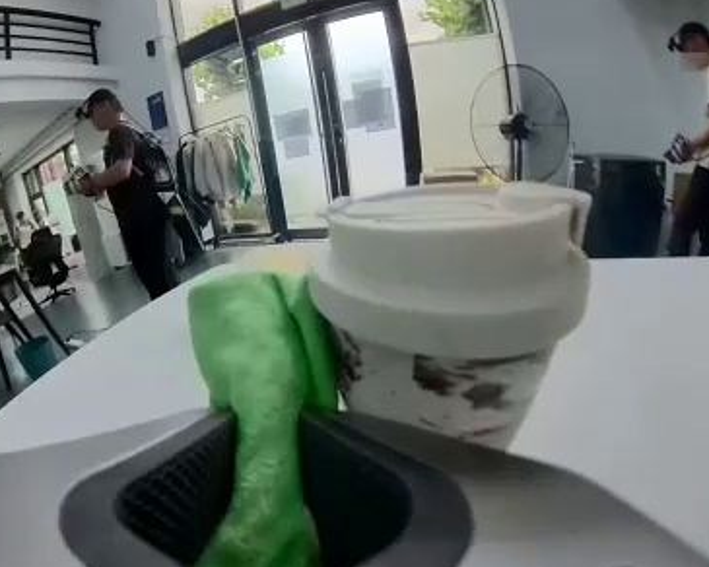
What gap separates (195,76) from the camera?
2.744m

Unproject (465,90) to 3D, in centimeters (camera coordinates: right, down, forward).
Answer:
(116.3, -180.5, 254.3)

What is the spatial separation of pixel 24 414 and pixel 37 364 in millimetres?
1497

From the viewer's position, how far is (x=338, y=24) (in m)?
2.392

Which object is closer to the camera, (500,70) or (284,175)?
(500,70)

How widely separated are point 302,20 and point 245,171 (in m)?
1.760

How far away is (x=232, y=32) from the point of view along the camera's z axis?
2.431 meters

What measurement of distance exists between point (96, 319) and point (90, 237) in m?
1.815

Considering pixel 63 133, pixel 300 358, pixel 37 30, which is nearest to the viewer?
pixel 300 358

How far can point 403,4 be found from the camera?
7.343 feet

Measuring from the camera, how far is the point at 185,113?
112.32 inches

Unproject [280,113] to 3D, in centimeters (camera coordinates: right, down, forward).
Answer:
(-73.4, -189.0, 285.8)

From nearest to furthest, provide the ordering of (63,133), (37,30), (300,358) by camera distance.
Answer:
1. (300,358)
2. (37,30)
3. (63,133)

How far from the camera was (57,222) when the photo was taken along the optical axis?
364.3cm

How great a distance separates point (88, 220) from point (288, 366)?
4613 mm

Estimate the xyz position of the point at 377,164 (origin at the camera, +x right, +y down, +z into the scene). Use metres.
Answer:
(0.282, -1.242, 2.996)

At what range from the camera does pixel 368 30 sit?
7.854ft

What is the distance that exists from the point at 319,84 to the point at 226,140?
1165 mm

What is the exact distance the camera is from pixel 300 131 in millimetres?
2923

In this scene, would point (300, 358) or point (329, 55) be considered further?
point (329, 55)

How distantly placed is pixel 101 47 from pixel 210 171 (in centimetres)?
284.4

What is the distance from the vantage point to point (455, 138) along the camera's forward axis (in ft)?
9.040
